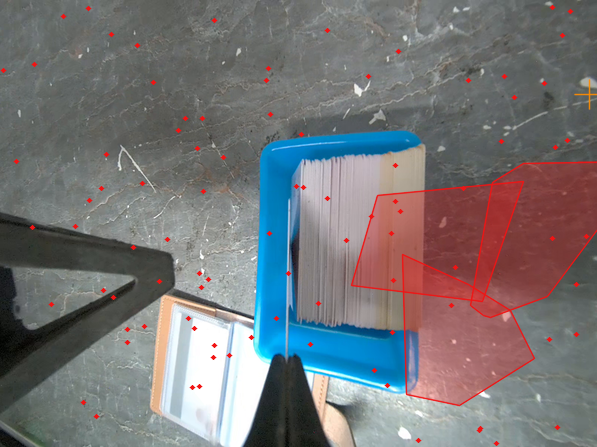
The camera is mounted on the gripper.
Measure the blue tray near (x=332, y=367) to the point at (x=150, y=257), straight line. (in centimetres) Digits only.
11.5

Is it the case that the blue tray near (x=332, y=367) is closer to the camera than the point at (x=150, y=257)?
No

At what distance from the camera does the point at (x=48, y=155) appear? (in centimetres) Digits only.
29.8

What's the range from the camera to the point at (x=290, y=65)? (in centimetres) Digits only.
20.3

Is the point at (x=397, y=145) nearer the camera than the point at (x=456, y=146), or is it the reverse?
point at (x=397, y=145)

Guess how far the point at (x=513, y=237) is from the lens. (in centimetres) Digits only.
15.7

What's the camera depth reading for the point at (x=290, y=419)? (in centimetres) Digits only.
6.5

